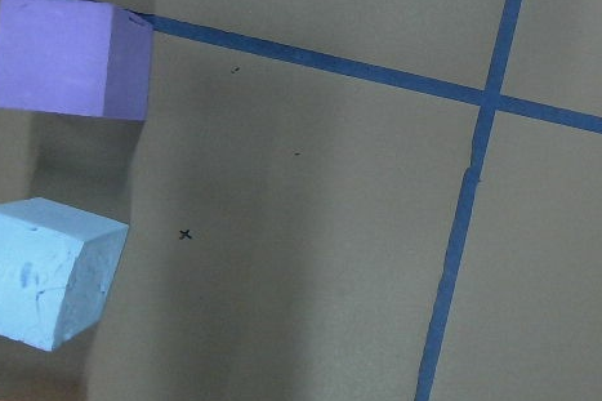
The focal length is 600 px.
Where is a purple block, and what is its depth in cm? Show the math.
Pixel: (70, 56)
Opposite edges: (67, 112), (77, 1)
Size in the image = √((77 - 67)² + (112 - 1)²) = 111 px
True size ≈ 5.8 cm
Depth = focal length · true size / size in the image = 600 · 5.8 / 111 = 31.4 cm
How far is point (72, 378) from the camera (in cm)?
36.6
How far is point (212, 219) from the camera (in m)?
0.368
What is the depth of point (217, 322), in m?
0.368
